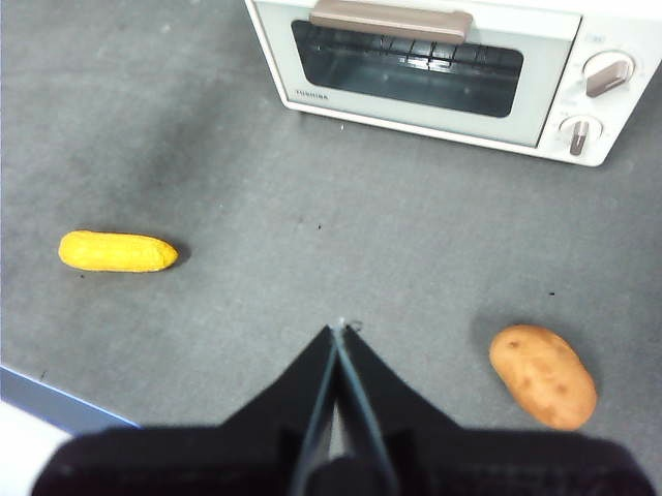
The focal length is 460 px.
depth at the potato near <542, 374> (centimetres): 37
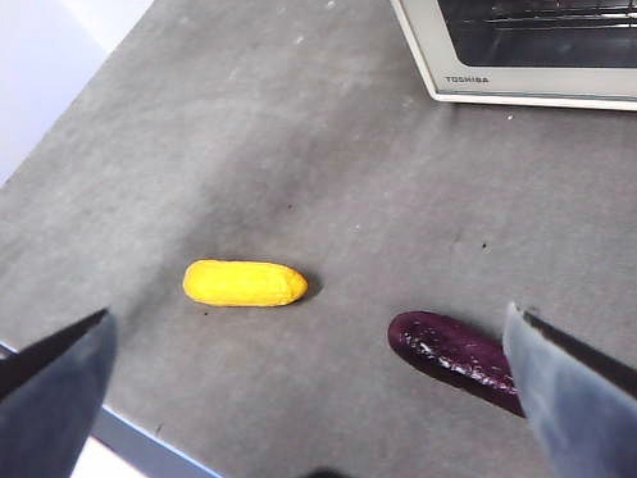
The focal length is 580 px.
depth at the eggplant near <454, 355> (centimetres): 41
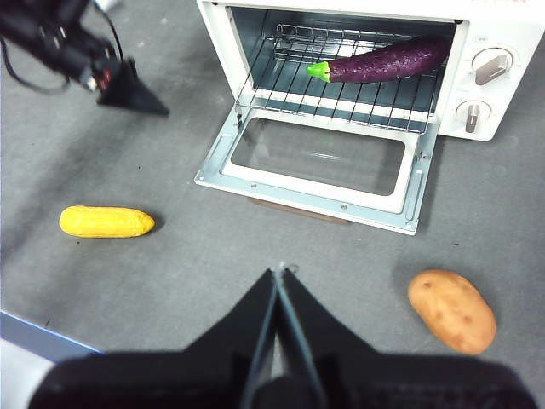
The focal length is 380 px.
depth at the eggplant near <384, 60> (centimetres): 46
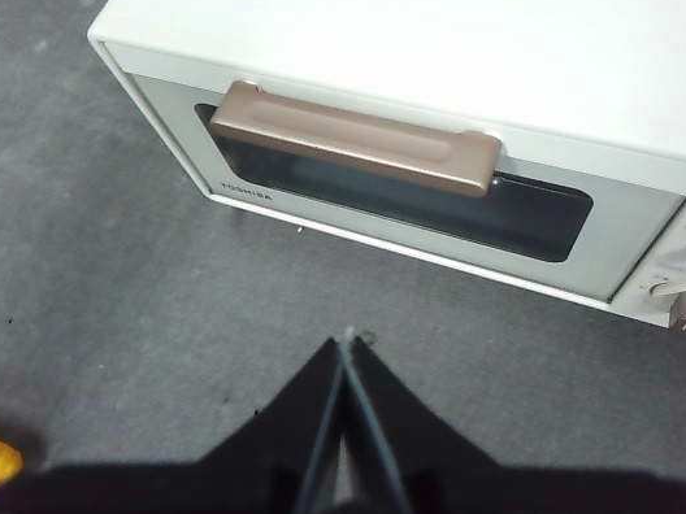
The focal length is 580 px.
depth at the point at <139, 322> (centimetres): 45
